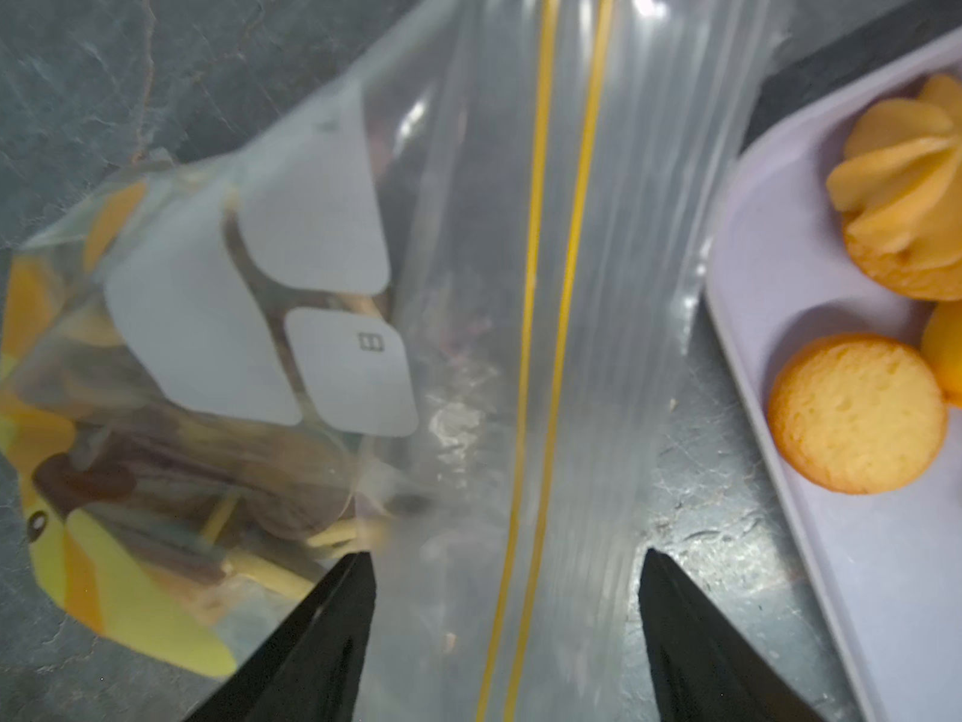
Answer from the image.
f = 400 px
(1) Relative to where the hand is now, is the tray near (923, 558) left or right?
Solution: Confirmed: right.
